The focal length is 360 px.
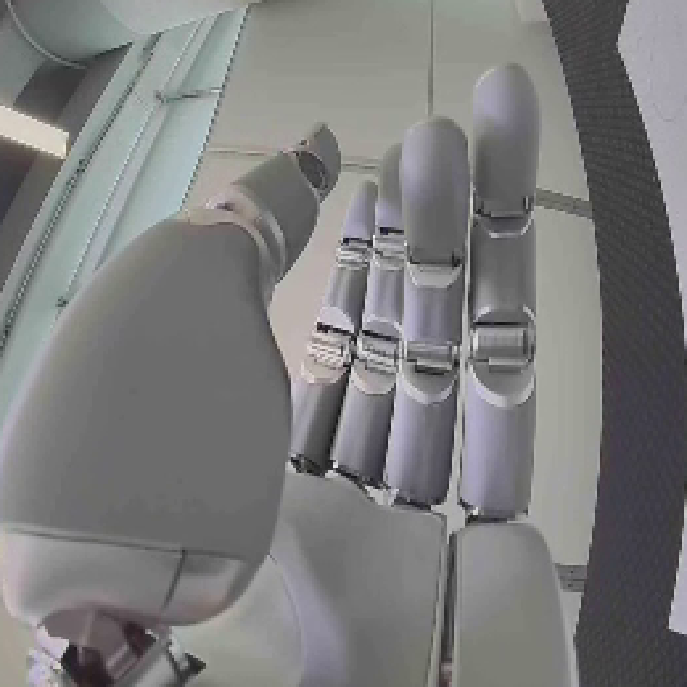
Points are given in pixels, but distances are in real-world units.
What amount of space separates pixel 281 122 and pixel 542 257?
3.718 ft

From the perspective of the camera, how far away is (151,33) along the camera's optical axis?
4.018 feet

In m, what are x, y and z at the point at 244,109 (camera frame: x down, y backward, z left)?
(-0.868, -1.475, 0.436)

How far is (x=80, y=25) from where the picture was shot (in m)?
1.174

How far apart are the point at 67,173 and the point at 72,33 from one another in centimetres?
64.9

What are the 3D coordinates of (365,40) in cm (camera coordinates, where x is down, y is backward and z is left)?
(-112.3, -146.7, -15.8)

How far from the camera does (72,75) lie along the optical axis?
1445 mm

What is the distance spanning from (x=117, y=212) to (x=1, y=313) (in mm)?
743

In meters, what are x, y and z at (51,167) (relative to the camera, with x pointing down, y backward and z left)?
(-0.672, -1.298, 1.439)

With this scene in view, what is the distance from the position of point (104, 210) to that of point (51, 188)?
0.320 meters

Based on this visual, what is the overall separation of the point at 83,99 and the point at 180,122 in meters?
0.572

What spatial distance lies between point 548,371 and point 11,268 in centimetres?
222.5

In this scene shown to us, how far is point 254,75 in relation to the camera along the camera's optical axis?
151.4cm

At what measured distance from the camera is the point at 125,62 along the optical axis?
142.9 cm

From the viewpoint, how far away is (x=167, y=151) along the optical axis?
1618mm

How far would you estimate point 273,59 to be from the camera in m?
1.525

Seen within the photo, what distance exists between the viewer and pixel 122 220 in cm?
156.3

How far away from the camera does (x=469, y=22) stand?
1.424 metres
